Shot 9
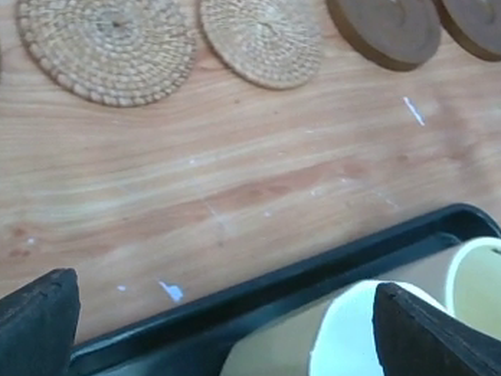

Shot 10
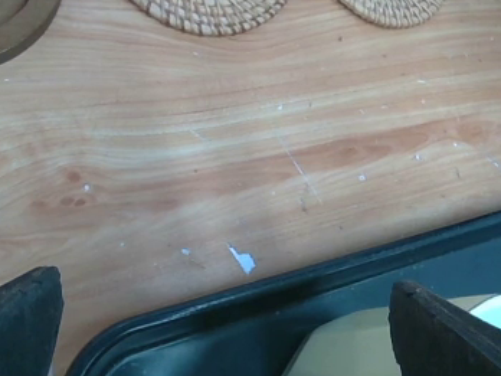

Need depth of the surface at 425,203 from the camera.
About 12.1 inches.
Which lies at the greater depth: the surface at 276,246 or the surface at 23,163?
The surface at 276,246.
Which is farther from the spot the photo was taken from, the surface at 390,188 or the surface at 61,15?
The surface at 390,188.
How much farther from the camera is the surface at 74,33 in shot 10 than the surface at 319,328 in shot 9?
2.0 inches.
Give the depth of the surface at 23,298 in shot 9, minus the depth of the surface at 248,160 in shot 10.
-6.1 inches.
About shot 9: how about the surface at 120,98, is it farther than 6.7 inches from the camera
Yes.
